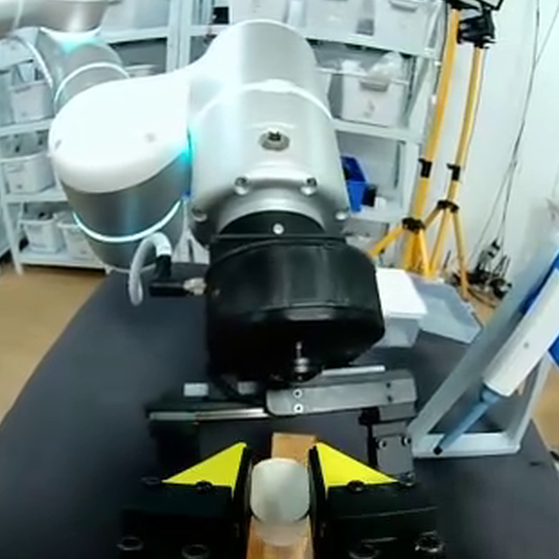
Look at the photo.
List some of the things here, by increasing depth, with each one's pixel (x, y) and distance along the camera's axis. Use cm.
1. white plastic box: [403, 308], 52.2 cm
2. white plastic box: [365, 97], 142.8 cm
3. white plastic box: [29, 101], 150.2 cm
4. white plastic box: [24, 175], 168.1 cm
5. white plastic box: [74, 239], 191.5 cm
6. white plastic box: [44, 234], 195.9 cm

